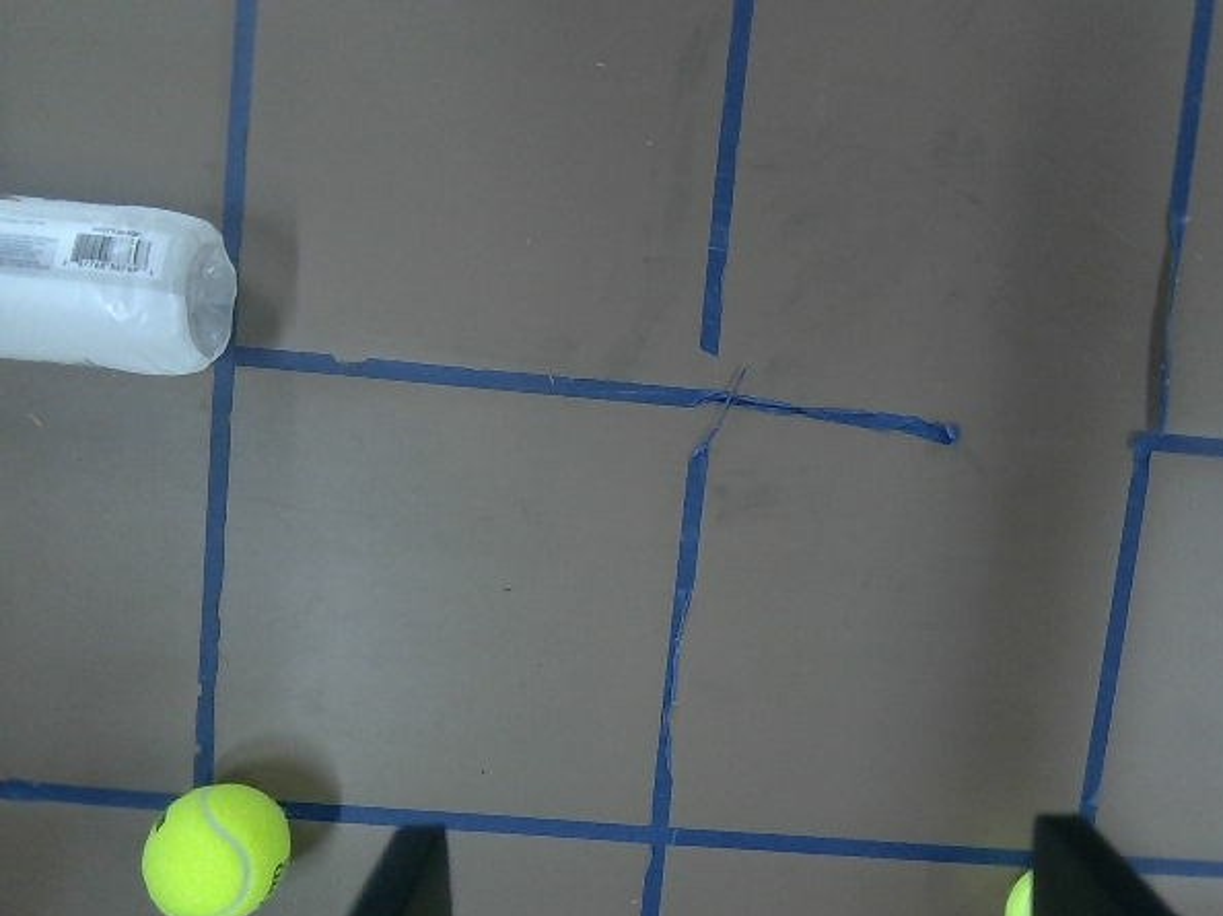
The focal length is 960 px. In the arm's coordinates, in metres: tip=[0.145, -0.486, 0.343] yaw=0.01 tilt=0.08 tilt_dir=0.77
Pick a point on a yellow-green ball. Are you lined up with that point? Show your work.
Yellow-green ball: at (217, 849)
Where the gripper would land: (654, 574)
Error right in the picture ≈ -0.211 m
Error up in the picture ≈ -0.119 m
Picture right, in the arm's axes = (cos(yaw), sin(yaw)) = (cos(0.01), sin(0.01)) = (1.000, 0.010)
Picture up, in the arm's axes = (-sin(yaw), cos(yaw)) = (-0.010, 1.000)
Move = error right * picture right + error up * picture up = -0.211 * (1.000, 0.010) + (-0.119) * (-0.010, 1.000) = (-0.210, -0.121) m
Goal = tip + move = (0.145, -0.486) + (-0.210, -0.121) = (-0.065, -0.607) m
Distance to move = sqrt((-0.210)^2 + (-0.121)^2) = 0.242 m
Lined up (within 0.02 m)? 0.242 >= 0.02, so no
